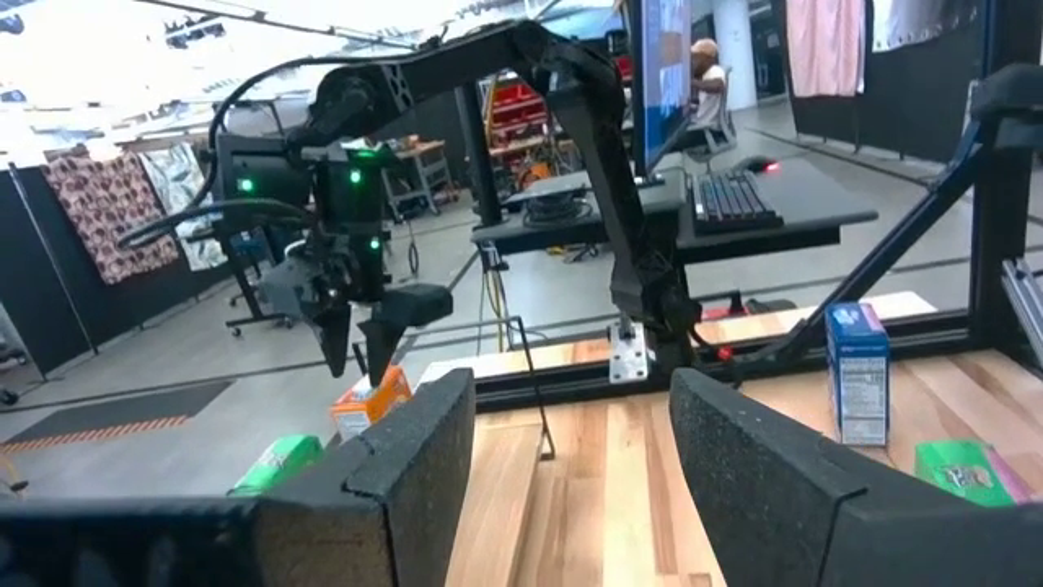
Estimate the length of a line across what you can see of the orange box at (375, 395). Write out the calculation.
Physical size ≈ 7.9 cm
Endpoints: (334, 423), (404, 376)
Apparent size = √((404 − 334)² + (423 − 376)²) = 84 px
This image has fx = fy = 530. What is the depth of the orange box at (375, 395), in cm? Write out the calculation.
Distance from the camera = focal length × physical size / apparent size = 530 × 7.9 / 84 = 49.8 cm
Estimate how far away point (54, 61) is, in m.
4.590
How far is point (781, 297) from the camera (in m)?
2.705
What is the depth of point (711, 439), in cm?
8.6
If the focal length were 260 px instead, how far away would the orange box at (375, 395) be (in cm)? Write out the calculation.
Distance from the camera = focal length × physical size / apparent size = 260 × 7.9 / 84 = 24.5 cm
